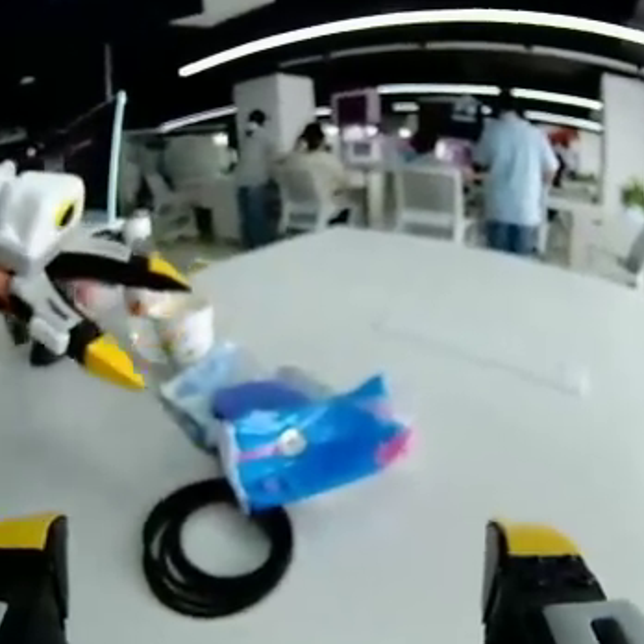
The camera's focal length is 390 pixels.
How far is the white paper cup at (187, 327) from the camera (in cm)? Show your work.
Physical span ≈ 6.3 cm
Endpoints: (160, 338), (213, 317)
Span in pixels = √((213 - 160)² + (338 - 317)²) = 57 px
Distance from the camera = focal length × physical span / span in pixels = 390 × 6.3 / 57 = 43.1 cm
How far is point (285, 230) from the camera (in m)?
3.269
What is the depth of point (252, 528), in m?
0.258
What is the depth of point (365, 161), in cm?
320.2
